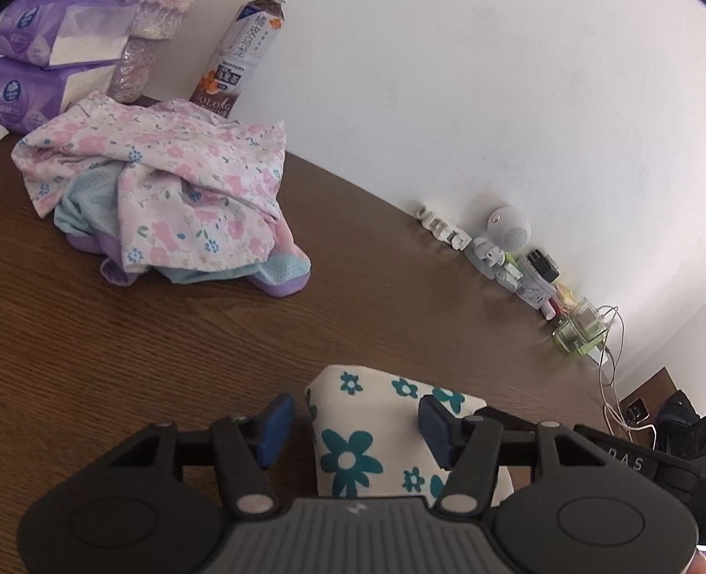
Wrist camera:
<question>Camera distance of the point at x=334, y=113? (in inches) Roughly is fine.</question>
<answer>19 in</answer>
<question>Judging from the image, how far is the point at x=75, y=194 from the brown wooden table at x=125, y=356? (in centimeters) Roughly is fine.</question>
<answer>11 cm</answer>
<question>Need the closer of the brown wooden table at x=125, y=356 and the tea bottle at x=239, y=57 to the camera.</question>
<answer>The brown wooden table</answer>
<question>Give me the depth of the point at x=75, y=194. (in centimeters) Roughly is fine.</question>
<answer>16 cm</answer>
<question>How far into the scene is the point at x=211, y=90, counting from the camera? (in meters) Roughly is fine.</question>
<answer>0.36 m</answer>
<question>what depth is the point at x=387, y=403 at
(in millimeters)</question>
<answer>151 mm</answer>
